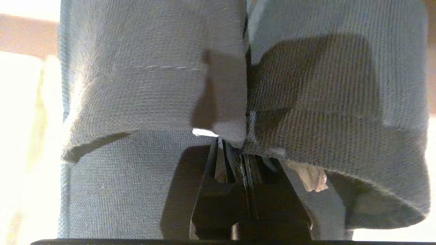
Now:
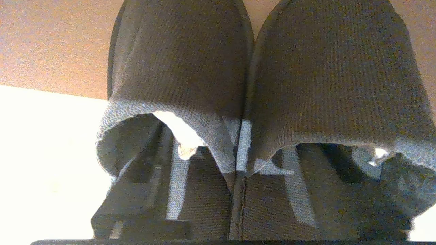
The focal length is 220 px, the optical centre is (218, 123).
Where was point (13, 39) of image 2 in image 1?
out of view
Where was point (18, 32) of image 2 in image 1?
out of view
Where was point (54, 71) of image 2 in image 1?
out of view
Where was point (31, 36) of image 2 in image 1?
out of view
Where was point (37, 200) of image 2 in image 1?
[54, 90]
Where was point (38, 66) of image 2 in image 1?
out of view
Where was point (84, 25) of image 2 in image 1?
out of view
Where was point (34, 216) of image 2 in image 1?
[54, 101]
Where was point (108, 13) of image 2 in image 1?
out of view
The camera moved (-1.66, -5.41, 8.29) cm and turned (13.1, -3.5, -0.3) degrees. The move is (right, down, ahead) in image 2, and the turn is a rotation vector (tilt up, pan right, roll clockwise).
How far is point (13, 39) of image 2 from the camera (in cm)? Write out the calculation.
In image 1: out of view, so can't triangulate
Estimated depth ≈ 16.2 cm
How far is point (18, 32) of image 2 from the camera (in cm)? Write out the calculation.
In image 1: out of view, so can't triangulate
Estimated depth ≈ 16.2 cm
